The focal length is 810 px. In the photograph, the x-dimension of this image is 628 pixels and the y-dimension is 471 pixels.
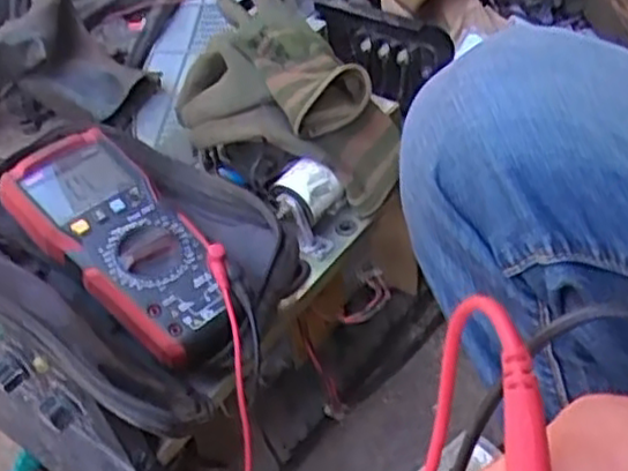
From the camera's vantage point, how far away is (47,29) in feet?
3.581

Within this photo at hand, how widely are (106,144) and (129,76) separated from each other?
20.43 inches

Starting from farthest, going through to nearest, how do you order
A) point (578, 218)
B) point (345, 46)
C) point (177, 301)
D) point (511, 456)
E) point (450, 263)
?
point (345, 46)
point (177, 301)
point (450, 263)
point (578, 218)
point (511, 456)

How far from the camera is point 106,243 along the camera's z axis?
1.791 feet

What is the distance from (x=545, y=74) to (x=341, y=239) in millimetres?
321

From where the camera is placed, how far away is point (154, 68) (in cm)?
110.1

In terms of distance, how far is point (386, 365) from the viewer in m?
0.789

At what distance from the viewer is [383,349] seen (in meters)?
0.796

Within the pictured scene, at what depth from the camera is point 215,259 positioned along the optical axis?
0.523m

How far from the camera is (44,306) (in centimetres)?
47.6

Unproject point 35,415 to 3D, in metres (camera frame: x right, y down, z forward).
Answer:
(-0.200, 0.129, 0.585)

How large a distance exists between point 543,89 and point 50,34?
2.962 ft

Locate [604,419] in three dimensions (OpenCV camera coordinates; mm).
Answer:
(62, 39, 171)

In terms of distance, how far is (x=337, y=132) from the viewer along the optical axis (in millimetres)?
628

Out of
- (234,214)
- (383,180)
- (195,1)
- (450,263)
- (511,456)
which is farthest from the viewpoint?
(195,1)

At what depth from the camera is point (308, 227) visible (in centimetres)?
63.5

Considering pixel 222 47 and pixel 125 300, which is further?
pixel 222 47

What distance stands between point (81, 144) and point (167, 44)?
58.5cm

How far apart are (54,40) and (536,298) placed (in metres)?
0.921

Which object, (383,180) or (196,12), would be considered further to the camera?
(196,12)

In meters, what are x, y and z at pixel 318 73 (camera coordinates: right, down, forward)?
(0.003, -0.128, 0.638)

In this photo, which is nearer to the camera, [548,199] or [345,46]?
[548,199]

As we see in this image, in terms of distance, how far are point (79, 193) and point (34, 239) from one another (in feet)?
0.154
